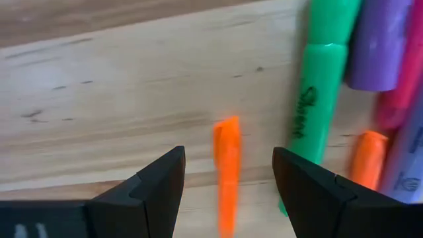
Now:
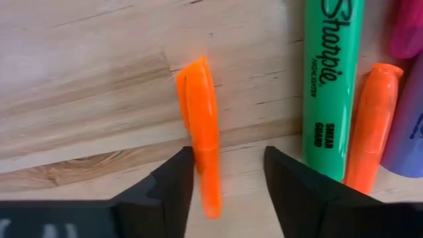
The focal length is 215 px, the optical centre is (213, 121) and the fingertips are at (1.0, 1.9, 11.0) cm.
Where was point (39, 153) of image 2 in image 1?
[96, 172]
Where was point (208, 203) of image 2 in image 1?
[223, 225]
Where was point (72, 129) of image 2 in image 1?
[127, 157]
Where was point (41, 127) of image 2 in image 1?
[104, 154]
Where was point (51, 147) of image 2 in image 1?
[107, 169]
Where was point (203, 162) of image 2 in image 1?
[225, 190]
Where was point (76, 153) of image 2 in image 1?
[125, 175]
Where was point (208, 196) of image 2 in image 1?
[224, 217]
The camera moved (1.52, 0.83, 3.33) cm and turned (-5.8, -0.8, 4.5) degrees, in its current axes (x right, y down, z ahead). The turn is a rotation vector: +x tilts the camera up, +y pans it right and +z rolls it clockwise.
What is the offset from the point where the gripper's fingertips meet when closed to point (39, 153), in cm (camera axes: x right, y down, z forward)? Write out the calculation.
In image 1: (96, 172)
Lens distortion: small
Without the rotation = (96, 172) rotated by (5.8, 0.8, -4.5) degrees = (106, 158)
Parallax in x = 106 - 39 = 67 px
Pixels from centre = 106 - 213 = -107 px
Depth = (focal length * move right - pixels from centre * move ahead) / parallax = (215 * 1.52 - (-107) * 3.33) / 67 = (326.8 - (-356.31)) / 67 = 683.11 / 67 = 10.2 cm
Right of the camera = (x - centre x) * depth / focal length = (39 - 213) * 10.2 / 215 = -8.3 cm
Down from the camera = (y - centre y) * depth / focal length = (153 - 121) * 10.2 / 215 = 1.5 cm
Offset = (right, down, depth) - fingertips = (-8.3, 1.5, 10.2) - (1.0, 1.9, 11.0) = (-9.3, -0.4, -0.8) cm
Between the fingers? no
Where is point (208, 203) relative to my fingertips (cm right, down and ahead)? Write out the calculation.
In image 1: (223, 225)
Lens distortion: small
Without the rotation = (223, 225) rotated by (5.8, 0.8, -4.5) degrees = (232, 198)
Parallax in x = 232 - 208 = 24 px
Pixels from centre = 232 - 213 = 19 px
Depth = (focal length * move right - pixels from centre * move ahead) / parallax = (215 * 1.52 - 19 * 3.33) / 24 = (326.8 - 63.27) / 24 = 263.53 / 24 = 11.0 cm
Right of the camera = (x - centre x) * depth / focal length = (208 - 213) * 11.0 / 215 = -0.3 cm
Down from the camera = (y - centre y) * depth / focal length = (203 - 121) * 11.0 / 215 = 4.2 cm
Offset = (right, down, depth) - fingertips = (-0.3, 4.2, 11.0) - (1.0, 1.9, 11.0) = (-1.3, 2.3, 0.0) cm
Between the fingers? no
